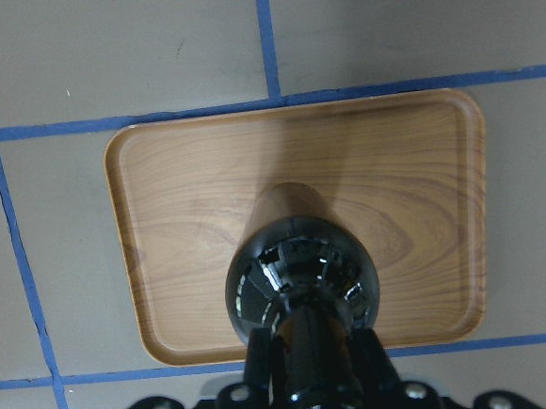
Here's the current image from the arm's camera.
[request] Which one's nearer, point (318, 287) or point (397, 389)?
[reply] Point (397, 389)
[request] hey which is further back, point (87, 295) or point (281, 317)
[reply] Point (87, 295)
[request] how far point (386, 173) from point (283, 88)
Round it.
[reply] 11 cm
